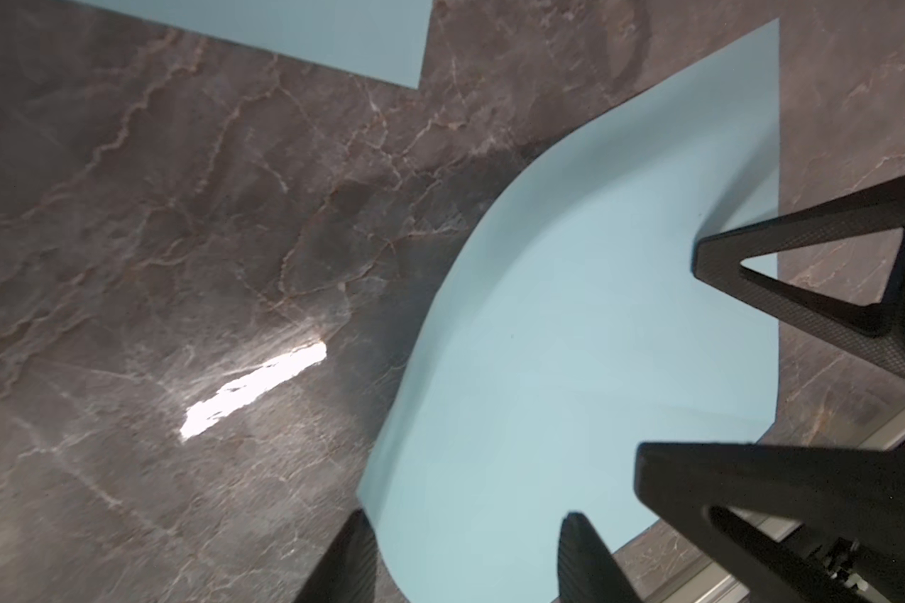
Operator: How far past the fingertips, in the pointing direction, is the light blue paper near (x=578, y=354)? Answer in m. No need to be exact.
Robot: 0.08 m ahead.
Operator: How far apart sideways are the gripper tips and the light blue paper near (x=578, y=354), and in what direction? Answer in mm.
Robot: Just about 43 mm to the right.
